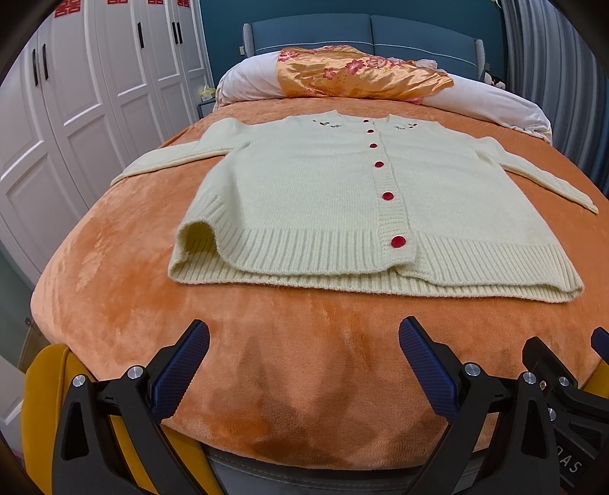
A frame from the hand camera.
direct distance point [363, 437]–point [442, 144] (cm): 47
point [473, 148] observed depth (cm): 35
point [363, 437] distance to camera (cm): 10
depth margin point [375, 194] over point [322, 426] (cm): 13
